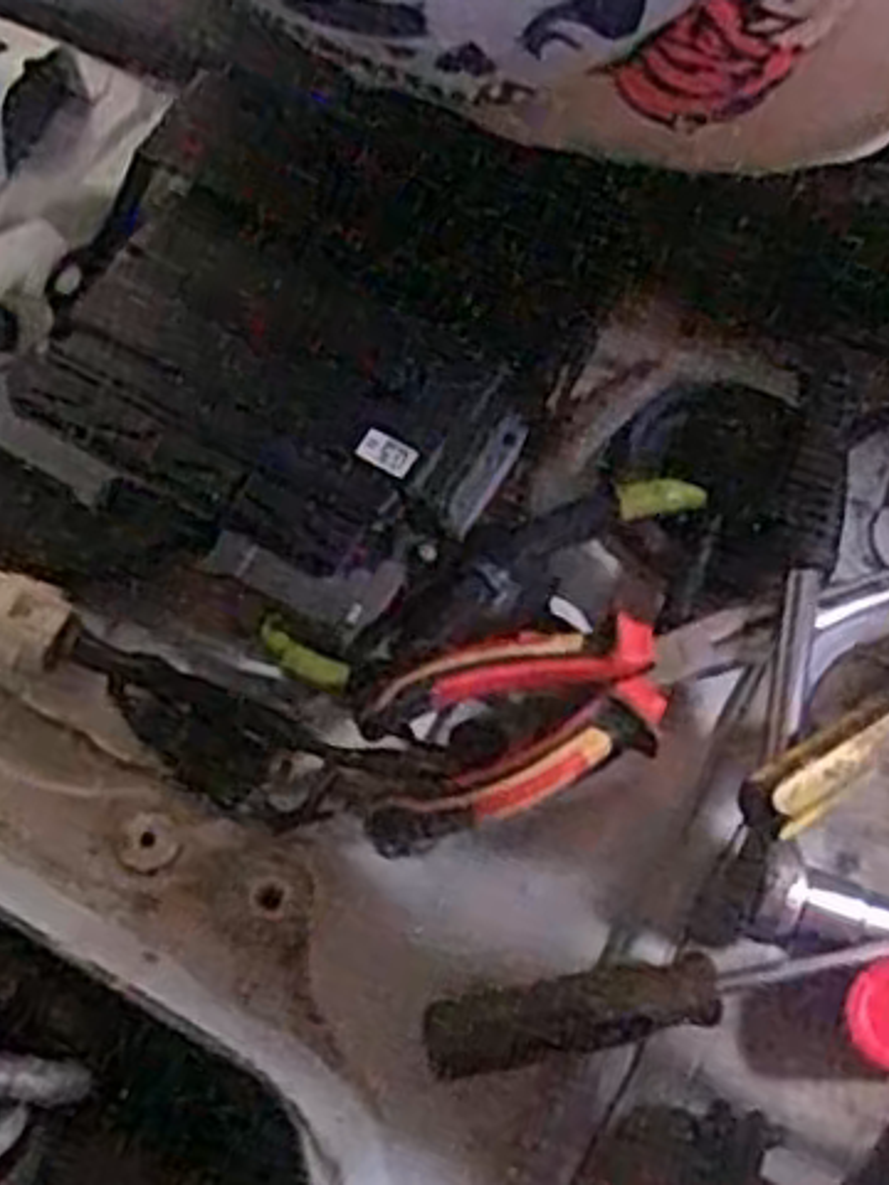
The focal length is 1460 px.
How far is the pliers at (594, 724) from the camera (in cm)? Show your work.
Edges: (369, 838), (775, 613)
Physical size parallel to the image plane ≈ 16.1 cm
Size in the image = √((775 - 369)² + (838 - 613)²) = 464 px
Distance = focal length · physical size / size in the image = 1460 · 16.1 / 464 = 50.7 cm
